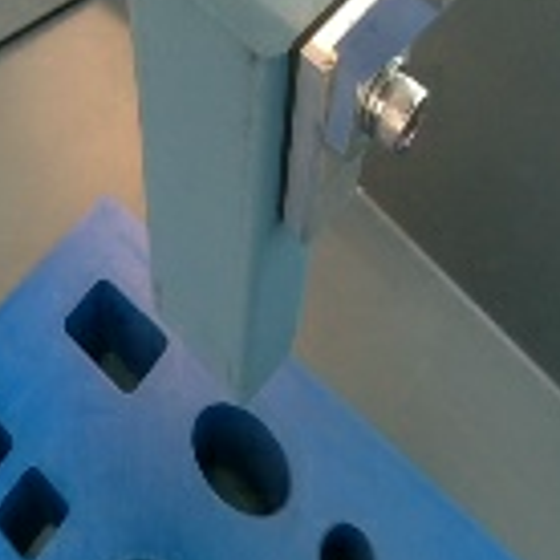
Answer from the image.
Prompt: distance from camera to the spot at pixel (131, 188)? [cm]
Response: approximately 38.0 cm

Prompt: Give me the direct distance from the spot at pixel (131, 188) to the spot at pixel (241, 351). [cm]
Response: approximately 23.3 cm

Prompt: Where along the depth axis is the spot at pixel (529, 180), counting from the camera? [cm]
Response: approximately 34.3 cm

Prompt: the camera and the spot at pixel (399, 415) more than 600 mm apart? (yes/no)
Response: no

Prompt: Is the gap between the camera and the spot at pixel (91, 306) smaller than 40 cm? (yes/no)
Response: yes

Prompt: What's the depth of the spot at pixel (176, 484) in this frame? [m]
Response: approximately 0.252 m

